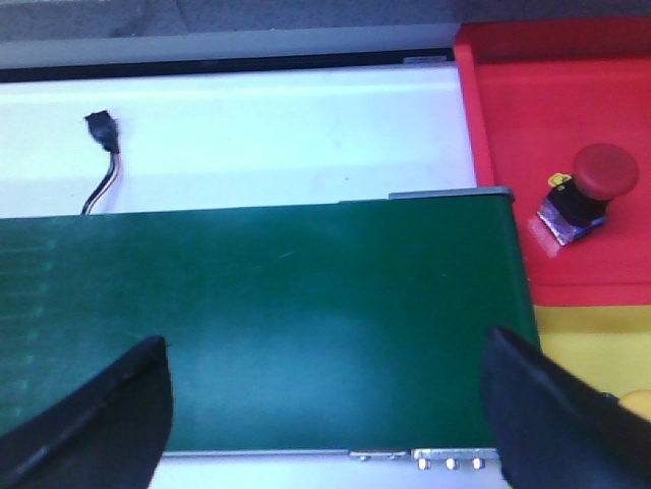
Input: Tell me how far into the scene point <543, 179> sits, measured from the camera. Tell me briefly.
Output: Point <543, 179> appears at a camera distance of 39.3 cm.
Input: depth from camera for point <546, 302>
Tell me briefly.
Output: Relative to the camera, point <546, 302> sits at a depth of 32.4 cm.
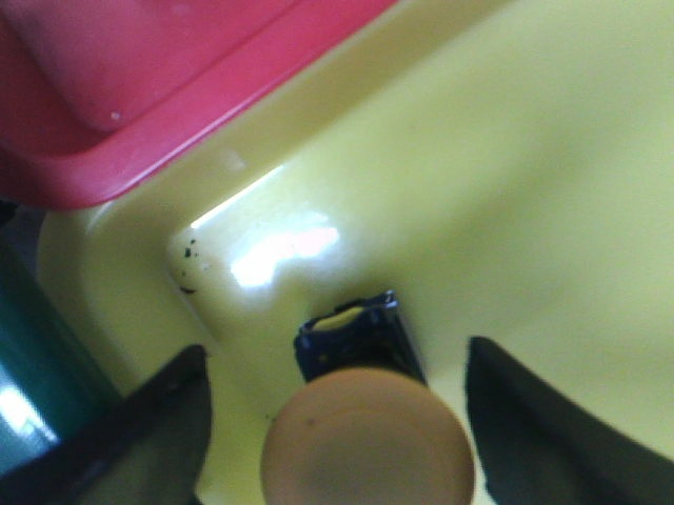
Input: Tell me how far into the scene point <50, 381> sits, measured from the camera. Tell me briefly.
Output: Point <50, 381> appears at a camera distance of 10.9 cm.
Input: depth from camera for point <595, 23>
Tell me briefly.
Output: Relative to the camera, point <595, 23> sits at a depth of 15.7 cm.
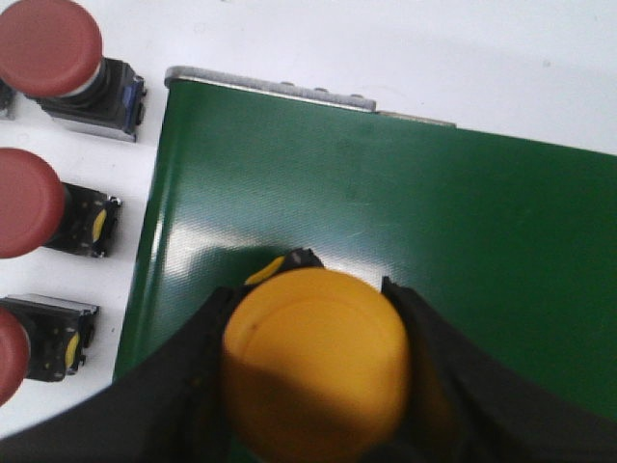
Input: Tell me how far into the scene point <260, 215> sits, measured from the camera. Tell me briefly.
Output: Point <260, 215> appears at a camera distance of 17.4 cm.
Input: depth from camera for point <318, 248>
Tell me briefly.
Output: Relative to the camera, point <318, 248> sits at a depth of 17.5 cm.
